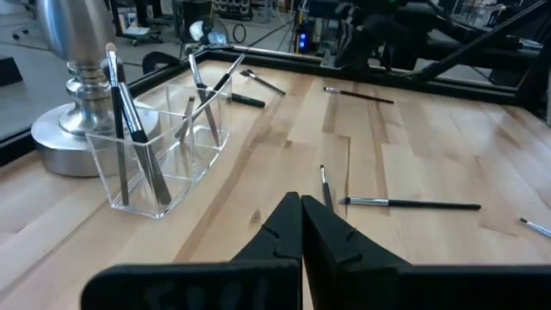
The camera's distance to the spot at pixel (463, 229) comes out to 27.0 cm.
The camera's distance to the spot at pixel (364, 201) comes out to 28.9 cm.
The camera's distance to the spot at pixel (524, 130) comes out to 48.6 cm.
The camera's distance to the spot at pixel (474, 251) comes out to 24.7 cm.
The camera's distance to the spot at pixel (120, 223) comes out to 24.1 cm.
